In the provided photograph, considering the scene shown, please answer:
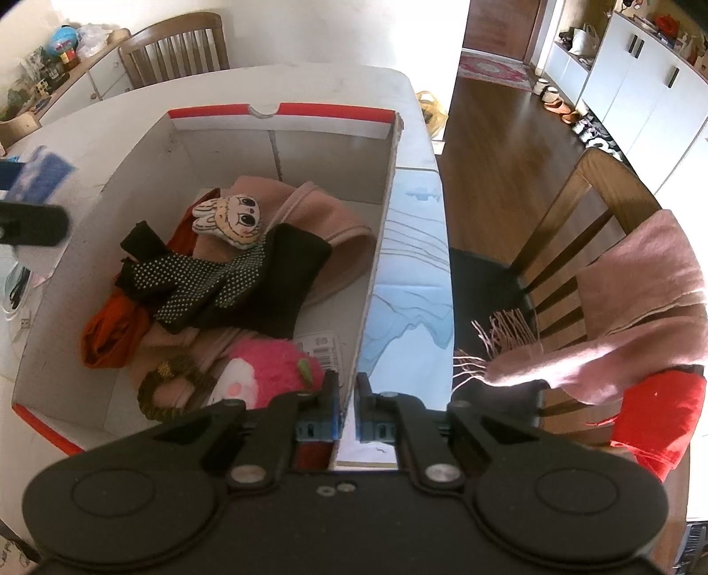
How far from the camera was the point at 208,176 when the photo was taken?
1.017ft

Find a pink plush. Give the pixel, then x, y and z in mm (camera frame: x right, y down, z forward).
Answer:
(265,367), at (-40, 30, 152)

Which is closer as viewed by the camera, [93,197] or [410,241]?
[410,241]

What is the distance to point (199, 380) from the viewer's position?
0.717ft

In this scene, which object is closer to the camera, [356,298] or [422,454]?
[422,454]

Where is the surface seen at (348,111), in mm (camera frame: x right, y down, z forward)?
(-1, -148, 223)

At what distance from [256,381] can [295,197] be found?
0.507 feet

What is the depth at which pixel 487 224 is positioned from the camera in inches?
48.18

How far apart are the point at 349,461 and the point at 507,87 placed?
261.4 cm

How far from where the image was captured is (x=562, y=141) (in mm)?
1564

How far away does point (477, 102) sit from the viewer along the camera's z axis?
167.1cm

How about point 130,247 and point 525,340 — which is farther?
point 525,340

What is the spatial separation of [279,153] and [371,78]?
291mm

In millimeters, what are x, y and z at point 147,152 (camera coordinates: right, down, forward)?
(-177, -133, 227)

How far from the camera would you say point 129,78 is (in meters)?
0.861

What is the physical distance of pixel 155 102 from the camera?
0.440m

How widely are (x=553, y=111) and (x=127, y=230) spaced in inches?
100.96

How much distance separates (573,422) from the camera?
2.625 ft
